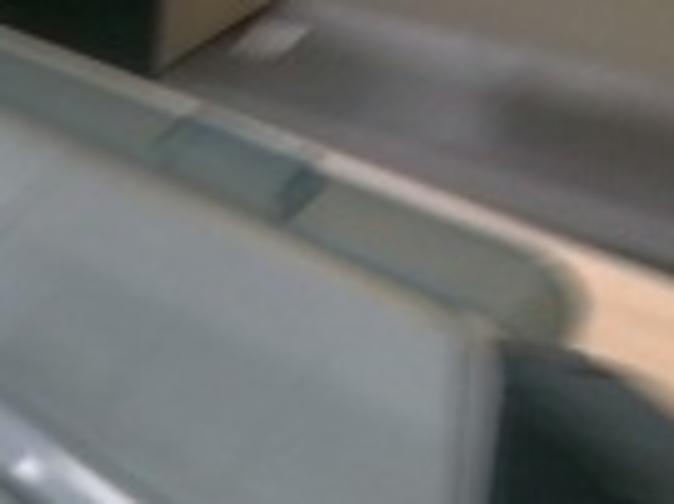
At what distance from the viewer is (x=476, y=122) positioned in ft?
6.156

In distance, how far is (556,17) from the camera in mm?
1543

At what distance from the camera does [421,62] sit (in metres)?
2.033

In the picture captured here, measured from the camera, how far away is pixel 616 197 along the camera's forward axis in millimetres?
1714

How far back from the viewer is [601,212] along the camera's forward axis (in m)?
1.684

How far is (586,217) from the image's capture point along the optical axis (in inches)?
65.95
